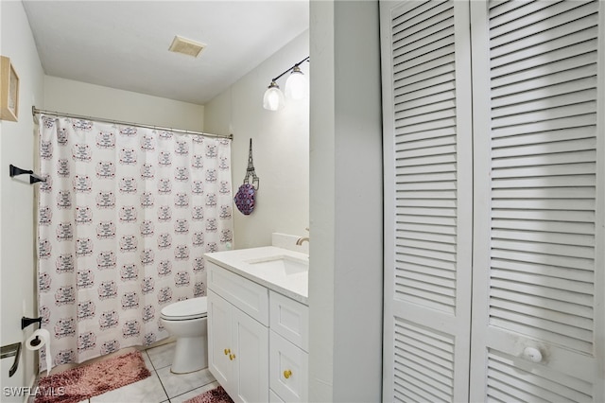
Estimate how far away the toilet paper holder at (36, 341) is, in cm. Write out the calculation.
Edge pixels: (32, 317), (32, 345)
Physical span ≈ 15.6 cm
Span in the image = 345 - 317 = 28 px
Focal length ≈ 290 px
Distance = focal length · physical span / span in the image = 290 · 15.6 / 28 = 161.6 cm
